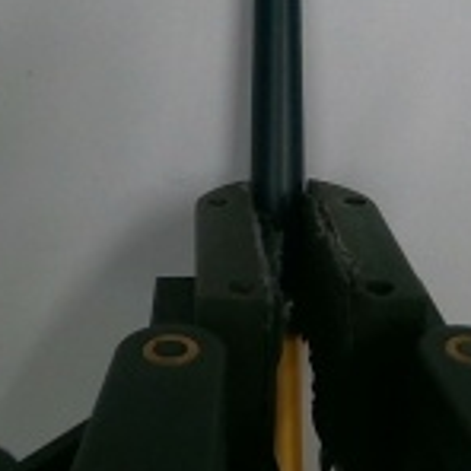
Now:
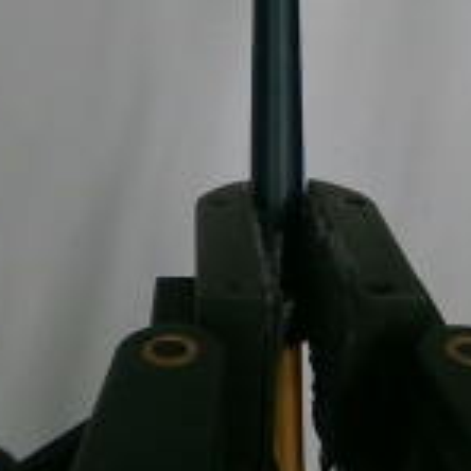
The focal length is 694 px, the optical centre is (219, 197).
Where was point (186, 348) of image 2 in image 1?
on the gripper
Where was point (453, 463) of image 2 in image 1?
on the gripper
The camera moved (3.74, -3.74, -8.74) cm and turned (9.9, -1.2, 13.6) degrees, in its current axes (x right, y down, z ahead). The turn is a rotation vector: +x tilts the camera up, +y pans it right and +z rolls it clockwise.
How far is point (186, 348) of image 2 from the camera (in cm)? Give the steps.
In image 1: it moves with the camera, so can't triangulate
Estimated depth ≈ 6.7 cm
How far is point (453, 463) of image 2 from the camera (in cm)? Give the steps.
In image 1: it moves with the camera, so can't triangulate
Estimated depth ≈ 5.9 cm
